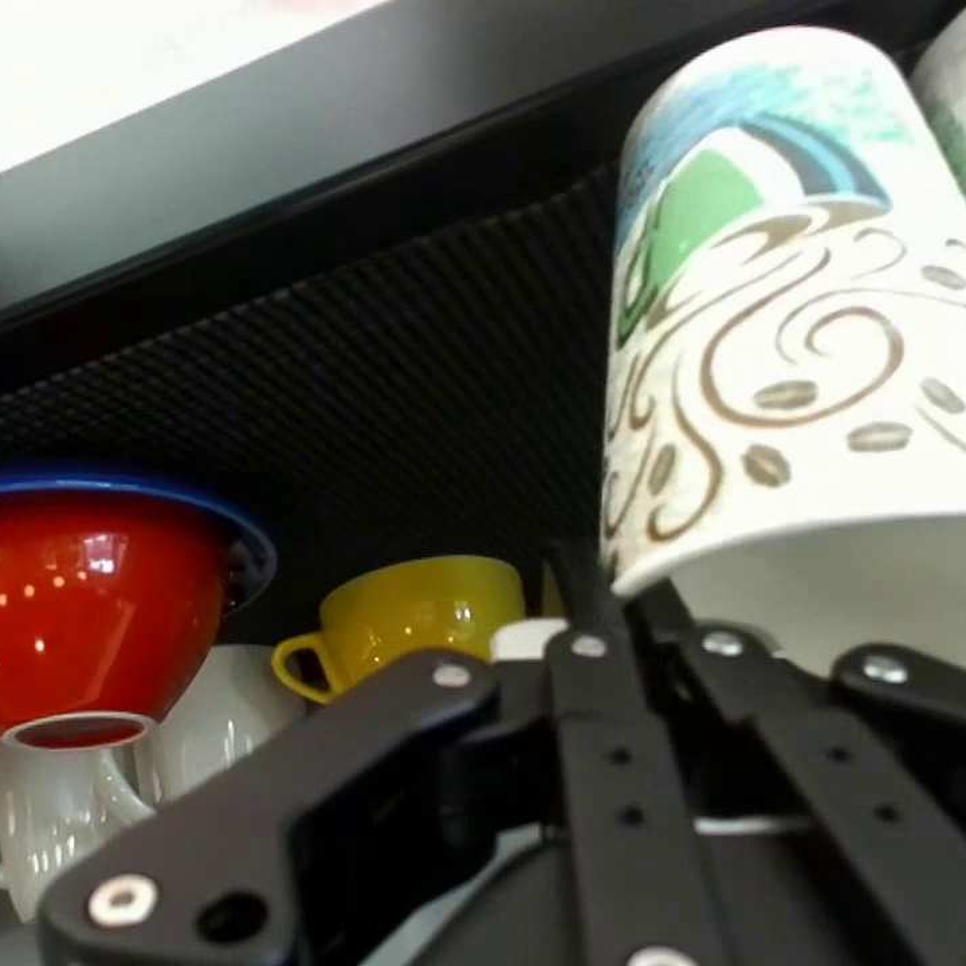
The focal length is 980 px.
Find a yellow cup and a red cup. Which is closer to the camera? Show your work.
Yellow cup: pixel (436, 601), depth ≈ 40.9 cm
Red cup: pixel (61, 595), depth ≈ 27.5 cm
Comparison: 27.5 < 40.9
Closer to the camera: red cup
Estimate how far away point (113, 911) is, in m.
0.083
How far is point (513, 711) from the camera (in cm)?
12.3
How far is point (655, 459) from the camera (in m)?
0.152
